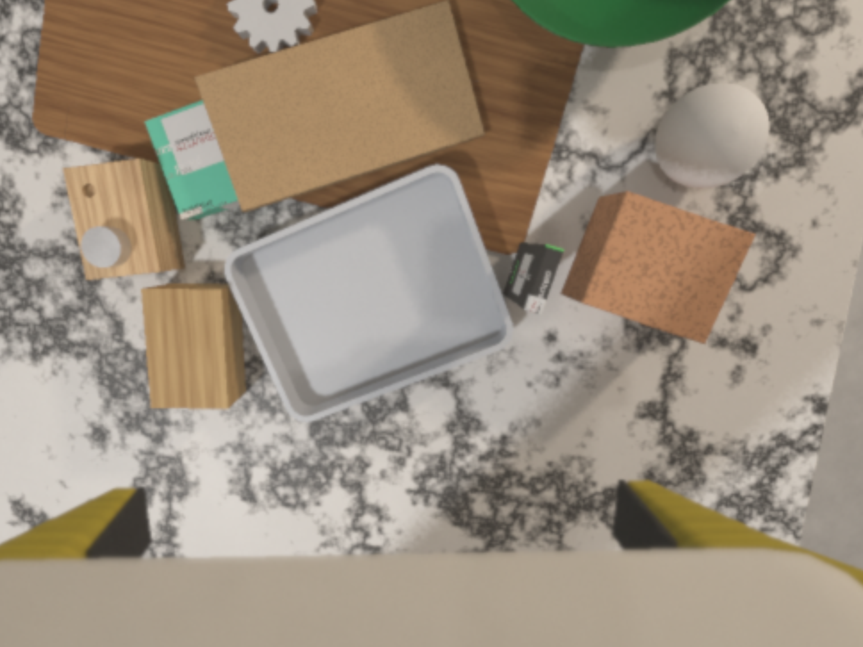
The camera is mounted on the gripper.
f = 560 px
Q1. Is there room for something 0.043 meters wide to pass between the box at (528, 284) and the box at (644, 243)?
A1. no

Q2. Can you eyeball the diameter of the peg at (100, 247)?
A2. approximately 0.022 meters

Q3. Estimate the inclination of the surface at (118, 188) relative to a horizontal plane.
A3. approximately 0°

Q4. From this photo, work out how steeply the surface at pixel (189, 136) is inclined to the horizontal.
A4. approximately 0°

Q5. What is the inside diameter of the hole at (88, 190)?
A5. approximately 0.007 meters

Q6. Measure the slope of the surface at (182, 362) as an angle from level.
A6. approximately 0°

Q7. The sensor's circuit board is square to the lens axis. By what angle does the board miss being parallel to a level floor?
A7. approximately 9°

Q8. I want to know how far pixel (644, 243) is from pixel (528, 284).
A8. approximately 0.066 meters

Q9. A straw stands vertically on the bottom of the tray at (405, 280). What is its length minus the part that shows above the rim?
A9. approximately 0.020 meters

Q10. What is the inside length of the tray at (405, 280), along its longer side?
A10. approximately 0.135 meters

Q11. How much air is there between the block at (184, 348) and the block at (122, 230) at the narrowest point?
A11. approximately 0.008 meters

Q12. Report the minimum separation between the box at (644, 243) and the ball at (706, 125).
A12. approximately 0.016 meters

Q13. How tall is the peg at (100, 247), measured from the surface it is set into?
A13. approximately 0.011 meters

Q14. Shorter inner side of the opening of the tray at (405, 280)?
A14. approximately 0.102 meters

